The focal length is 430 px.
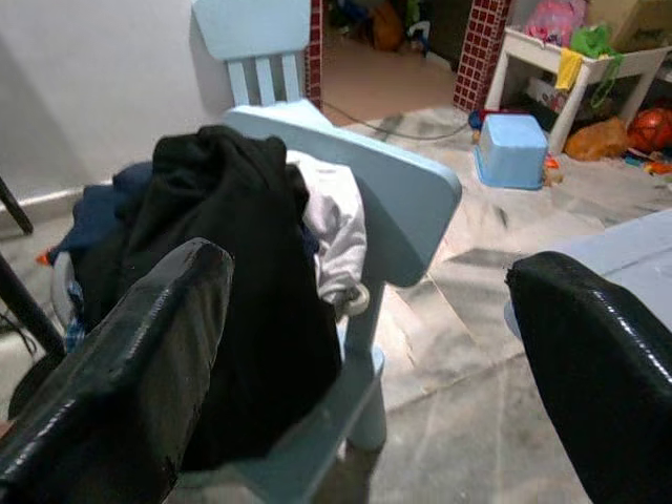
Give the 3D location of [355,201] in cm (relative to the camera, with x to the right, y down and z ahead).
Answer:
(2.6, -5.4, 49.6)

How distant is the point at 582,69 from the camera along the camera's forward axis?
1.617 meters

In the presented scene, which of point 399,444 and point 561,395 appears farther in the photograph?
point 399,444

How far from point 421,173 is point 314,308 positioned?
247 millimetres

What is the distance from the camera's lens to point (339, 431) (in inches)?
24.55

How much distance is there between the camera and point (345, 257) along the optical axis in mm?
454

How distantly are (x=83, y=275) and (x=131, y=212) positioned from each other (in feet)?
0.245

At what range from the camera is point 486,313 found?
1181 millimetres

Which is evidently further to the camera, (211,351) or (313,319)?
(313,319)

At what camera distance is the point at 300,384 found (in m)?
0.344

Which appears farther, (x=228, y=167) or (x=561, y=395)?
(x=228, y=167)

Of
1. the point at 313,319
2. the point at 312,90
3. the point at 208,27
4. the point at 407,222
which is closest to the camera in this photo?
the point at 313,319

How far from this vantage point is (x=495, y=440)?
2.983ft

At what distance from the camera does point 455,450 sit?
0.891 m

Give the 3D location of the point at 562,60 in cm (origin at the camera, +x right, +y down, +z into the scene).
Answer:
(91.0, -74.1, 165.8)

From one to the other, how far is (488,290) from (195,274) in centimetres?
127.0

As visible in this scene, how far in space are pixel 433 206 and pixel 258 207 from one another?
259 mm

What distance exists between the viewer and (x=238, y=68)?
54.80 inches

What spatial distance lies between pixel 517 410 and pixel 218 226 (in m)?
0.906

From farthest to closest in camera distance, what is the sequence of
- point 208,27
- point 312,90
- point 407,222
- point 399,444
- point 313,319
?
1. point 312,90
2. point 208,27
3. point 399,444
4. point 407,222
5. point 313,319

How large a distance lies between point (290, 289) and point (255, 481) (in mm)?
384

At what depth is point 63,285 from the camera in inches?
16.84

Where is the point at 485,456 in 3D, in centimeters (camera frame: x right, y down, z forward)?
(32.2, 44.2, 88.4)
